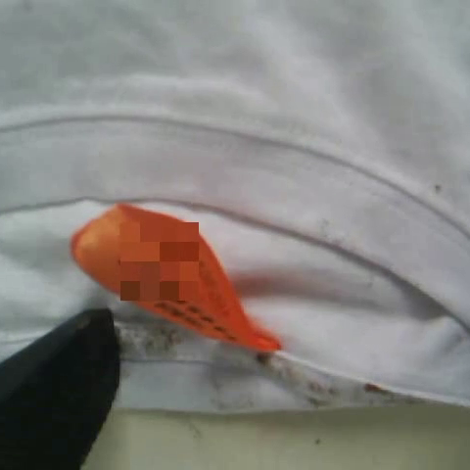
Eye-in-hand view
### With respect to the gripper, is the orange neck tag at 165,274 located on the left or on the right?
Left

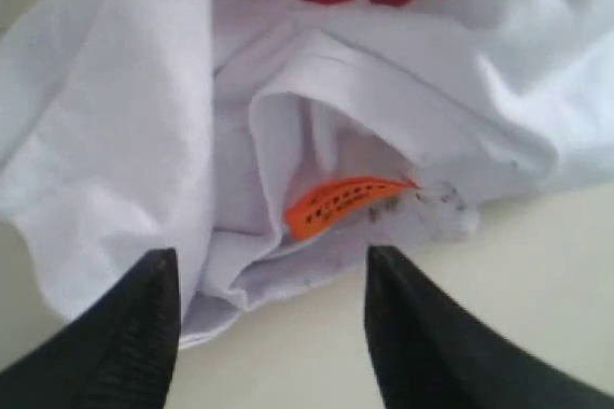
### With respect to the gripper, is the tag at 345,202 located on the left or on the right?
Right

